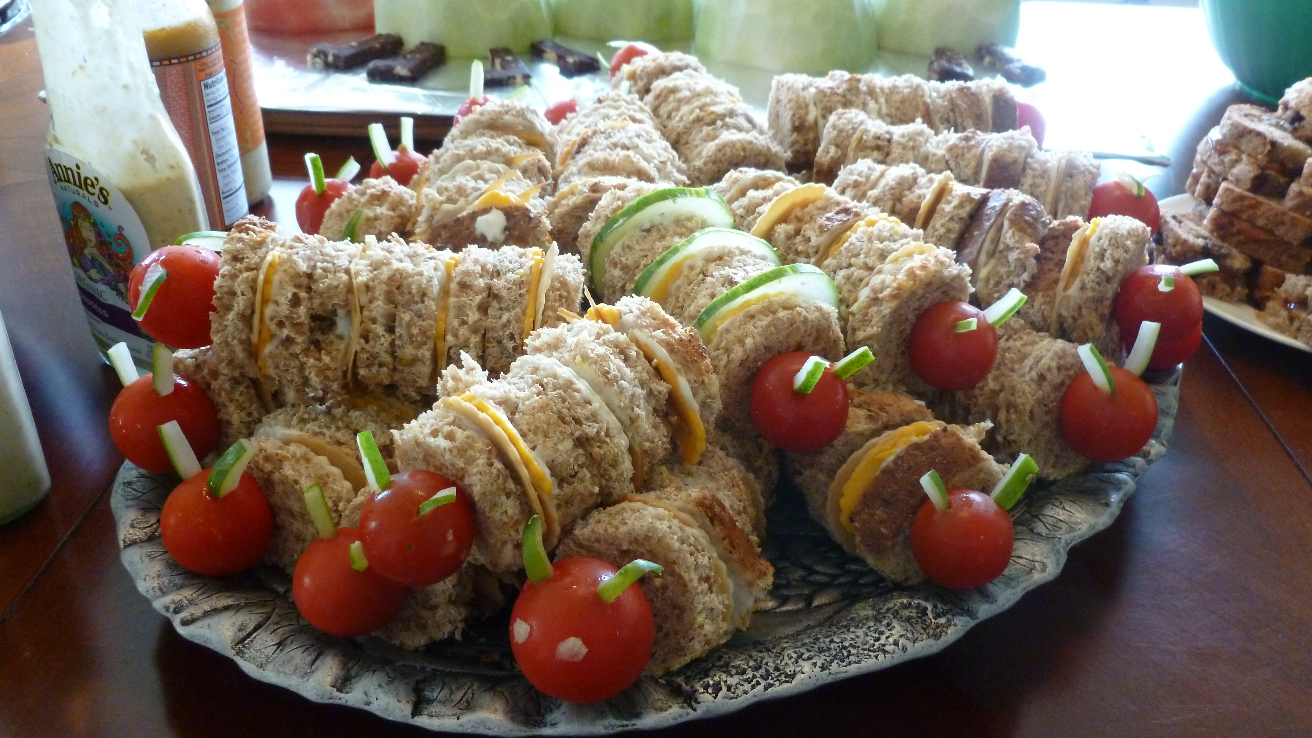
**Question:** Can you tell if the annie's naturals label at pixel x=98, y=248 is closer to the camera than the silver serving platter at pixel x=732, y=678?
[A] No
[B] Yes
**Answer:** [A] No

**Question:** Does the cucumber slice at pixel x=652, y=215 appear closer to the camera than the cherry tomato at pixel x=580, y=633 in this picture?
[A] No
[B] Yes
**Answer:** [A] No

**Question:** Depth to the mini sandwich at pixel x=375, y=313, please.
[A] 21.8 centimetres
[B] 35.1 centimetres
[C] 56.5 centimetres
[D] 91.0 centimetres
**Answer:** [B] 35.1 centimetres

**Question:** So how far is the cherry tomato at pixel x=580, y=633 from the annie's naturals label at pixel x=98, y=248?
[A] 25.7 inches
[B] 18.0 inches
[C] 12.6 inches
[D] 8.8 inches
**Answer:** [D] 8.8 inches

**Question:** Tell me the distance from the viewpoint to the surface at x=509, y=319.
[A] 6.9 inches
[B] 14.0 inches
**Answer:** [B] 14.0 inches

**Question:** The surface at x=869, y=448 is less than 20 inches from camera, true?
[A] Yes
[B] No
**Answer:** [A] Yes

